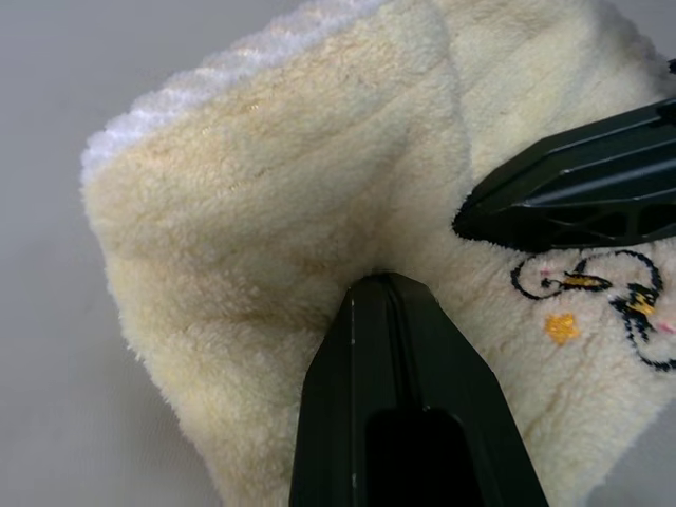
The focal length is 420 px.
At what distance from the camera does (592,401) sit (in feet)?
0.292

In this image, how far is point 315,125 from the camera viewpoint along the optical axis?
0.269ft

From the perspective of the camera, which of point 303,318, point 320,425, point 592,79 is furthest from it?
point 592,79

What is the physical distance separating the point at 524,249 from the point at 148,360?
8.8 cm

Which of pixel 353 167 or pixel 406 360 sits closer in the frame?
pixel 406 360

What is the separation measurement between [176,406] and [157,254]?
0.029m

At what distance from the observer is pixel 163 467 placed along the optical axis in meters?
0.077

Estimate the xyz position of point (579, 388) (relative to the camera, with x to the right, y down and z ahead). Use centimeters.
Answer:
(5.3, 2.9, 9.0)

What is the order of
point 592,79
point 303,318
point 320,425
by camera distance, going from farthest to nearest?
point 592,79
point 303,318
point 320,425

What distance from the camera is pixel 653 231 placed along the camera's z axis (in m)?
0.097

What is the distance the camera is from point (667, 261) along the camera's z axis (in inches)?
4.06

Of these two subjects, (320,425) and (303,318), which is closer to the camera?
(320,425)

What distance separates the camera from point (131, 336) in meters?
0.082

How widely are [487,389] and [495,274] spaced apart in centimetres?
4.2

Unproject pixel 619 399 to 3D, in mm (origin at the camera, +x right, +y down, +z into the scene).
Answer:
(61, 31, 89)

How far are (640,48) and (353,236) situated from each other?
129mm

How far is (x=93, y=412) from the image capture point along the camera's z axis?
0.286 ft

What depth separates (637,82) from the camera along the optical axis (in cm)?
12.9

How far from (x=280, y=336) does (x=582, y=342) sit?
69 mm

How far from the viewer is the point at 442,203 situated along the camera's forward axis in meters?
0.099

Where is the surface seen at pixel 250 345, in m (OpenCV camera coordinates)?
(-0.016, 0.017, 0.077)

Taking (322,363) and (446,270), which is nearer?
(322,363)
